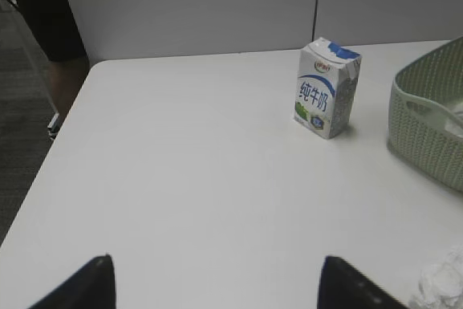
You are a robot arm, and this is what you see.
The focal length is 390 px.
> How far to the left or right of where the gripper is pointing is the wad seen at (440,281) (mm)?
204 millimetres right
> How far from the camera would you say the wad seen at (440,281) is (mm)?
354 millimetres
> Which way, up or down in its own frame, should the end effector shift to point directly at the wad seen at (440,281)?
down
